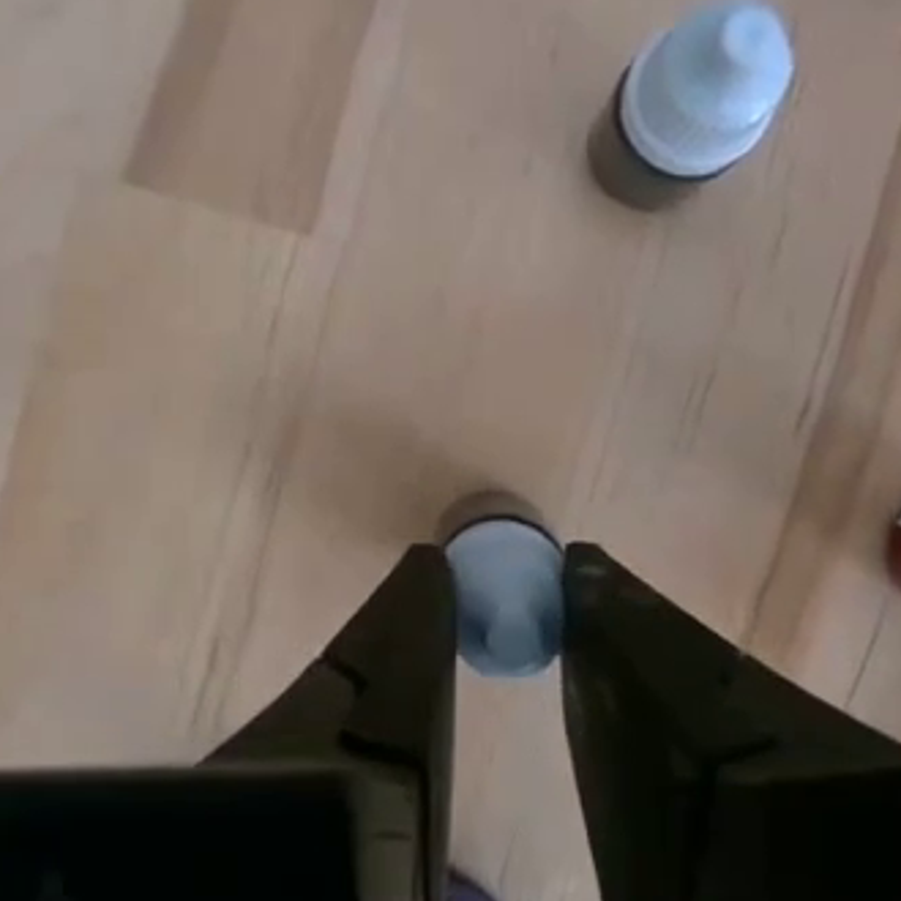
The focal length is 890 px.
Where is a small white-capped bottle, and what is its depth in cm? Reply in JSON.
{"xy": [689, 116], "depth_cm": 10.0}
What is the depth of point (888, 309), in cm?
13.6
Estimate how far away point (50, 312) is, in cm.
13.9
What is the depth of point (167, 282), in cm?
13.8
